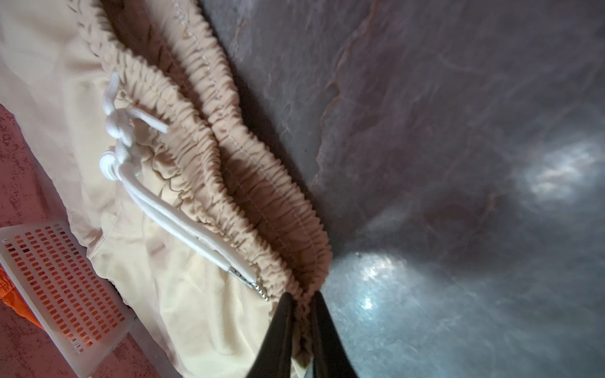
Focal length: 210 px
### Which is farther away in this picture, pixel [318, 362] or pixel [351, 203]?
pixel [351, 203]

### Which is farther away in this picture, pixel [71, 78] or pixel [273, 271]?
pixel [71, 78]

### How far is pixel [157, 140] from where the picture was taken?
104 mm

